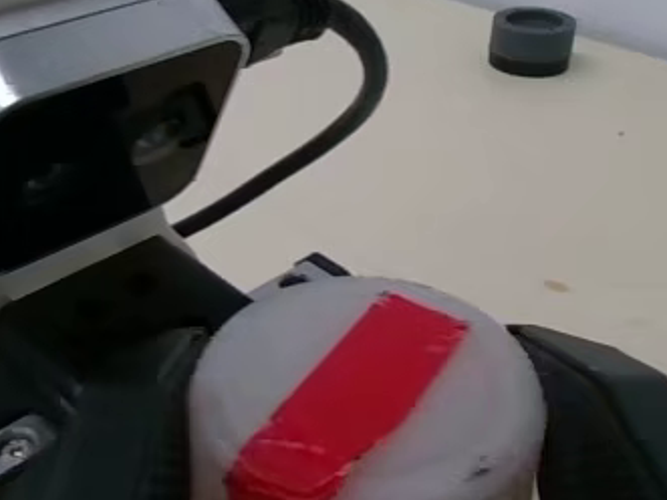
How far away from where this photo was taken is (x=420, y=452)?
81mm

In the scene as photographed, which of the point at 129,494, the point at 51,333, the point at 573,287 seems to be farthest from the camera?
the point at 573,287

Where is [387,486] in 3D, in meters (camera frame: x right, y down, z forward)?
(0.005, 0.023, 0.078)

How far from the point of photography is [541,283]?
1.232 feet

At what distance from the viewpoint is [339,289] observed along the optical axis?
0.327 ft

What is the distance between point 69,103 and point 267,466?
5.0 cm

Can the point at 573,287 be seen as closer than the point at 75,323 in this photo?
No

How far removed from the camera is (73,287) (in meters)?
0.133

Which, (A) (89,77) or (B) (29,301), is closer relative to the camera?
(A) (89,77)

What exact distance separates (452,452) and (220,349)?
0.030 metres

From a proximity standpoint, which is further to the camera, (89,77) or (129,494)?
(89,77)

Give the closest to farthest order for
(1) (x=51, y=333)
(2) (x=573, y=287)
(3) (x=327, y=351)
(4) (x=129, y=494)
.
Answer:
(4) (x=129, y=494), (3) (x=327, y=351), (1) (x=51, y=333), (2) (x=573, y=287)

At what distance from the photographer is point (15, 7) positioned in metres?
0.094

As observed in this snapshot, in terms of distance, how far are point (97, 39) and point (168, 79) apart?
11mm

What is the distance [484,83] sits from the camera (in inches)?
22.52

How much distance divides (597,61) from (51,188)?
568 mm

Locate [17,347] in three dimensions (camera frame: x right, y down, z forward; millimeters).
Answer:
(-51, 16, 123)

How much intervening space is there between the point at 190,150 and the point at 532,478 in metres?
0.072

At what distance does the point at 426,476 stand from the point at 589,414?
0.017 metres

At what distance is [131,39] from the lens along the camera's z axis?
9.9cm

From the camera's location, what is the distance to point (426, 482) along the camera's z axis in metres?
0.078

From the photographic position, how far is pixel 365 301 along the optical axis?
97mm

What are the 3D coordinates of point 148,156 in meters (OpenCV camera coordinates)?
(-0.028, -0.014, 0.118)
